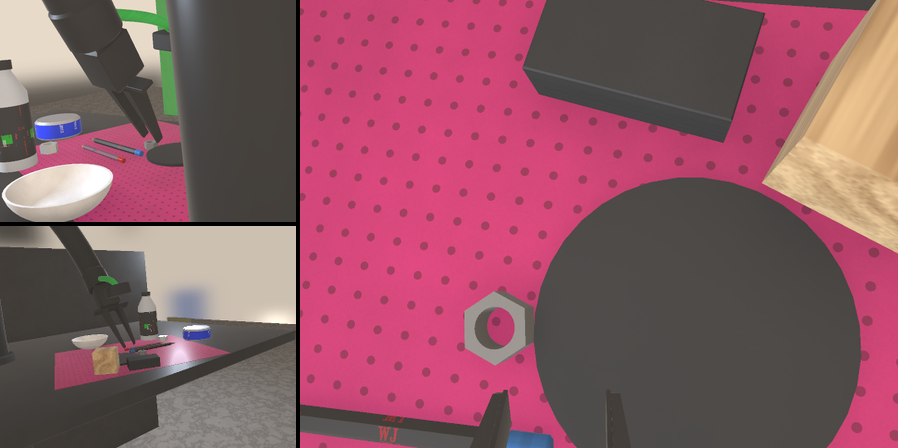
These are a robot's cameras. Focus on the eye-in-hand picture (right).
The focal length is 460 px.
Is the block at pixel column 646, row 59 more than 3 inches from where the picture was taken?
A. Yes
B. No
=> A
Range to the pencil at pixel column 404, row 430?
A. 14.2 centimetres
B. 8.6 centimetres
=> A
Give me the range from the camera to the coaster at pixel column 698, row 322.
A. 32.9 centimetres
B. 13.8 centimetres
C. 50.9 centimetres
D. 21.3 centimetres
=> B
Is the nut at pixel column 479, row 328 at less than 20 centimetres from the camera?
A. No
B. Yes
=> B
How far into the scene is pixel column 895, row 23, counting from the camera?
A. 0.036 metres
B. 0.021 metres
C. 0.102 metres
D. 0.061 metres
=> C
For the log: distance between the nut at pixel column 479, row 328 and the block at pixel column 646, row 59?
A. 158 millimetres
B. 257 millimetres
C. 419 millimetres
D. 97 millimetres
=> D
